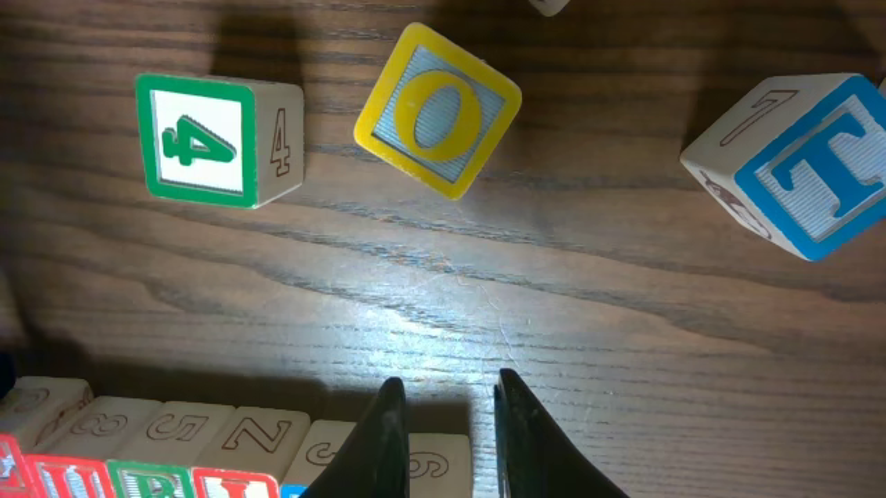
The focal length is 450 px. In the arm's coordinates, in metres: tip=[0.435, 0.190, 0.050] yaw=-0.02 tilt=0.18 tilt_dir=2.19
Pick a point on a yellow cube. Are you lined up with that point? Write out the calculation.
Yellow cube: at (440, 108)
Where the gripper would land: (457, 304)
Gap right in the image ≈ -0.002 m
Gap up in the image ≈ 0.061 m
Image right, in the arm's axes = (cos(yaw), sin(yaw)) = (cos(-0.02), sin(-0.02)) = (1.000, -0.020)
Image up, in the arm's axes = (-sin(yaw), cos(yaw)) = (0.020, 1.000)
Move = gap right · image right + gap up · image up = -0.002 · (1.000, -0.020) + 0.061 · (0.020, 1.000) = (-0.001, 0.061) m
New position = tip + move = (0.435, 0.190) + (-0.001, 0.061) = (0.434, 0.251) m
Length of the move = √((-0.001)² + 0.061²) = 0.061 m
Lined up (within 0.02 m)? 0.061 ≥ 0.02, so no
